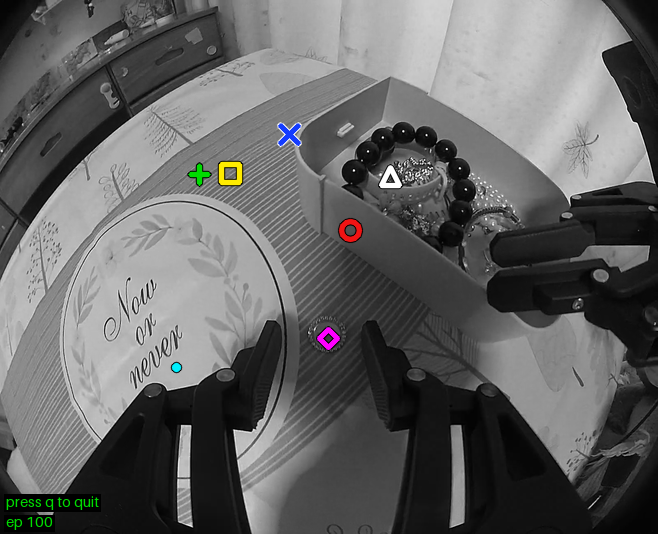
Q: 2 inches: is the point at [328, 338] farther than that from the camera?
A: yep
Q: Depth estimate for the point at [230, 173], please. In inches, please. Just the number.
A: 6.9
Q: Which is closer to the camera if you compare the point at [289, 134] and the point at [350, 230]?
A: point at [350, 230]
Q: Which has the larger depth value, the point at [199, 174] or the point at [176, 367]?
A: point at [199, 174]
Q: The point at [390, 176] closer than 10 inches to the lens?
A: yep
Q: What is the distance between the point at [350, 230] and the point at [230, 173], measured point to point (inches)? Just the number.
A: 4.2
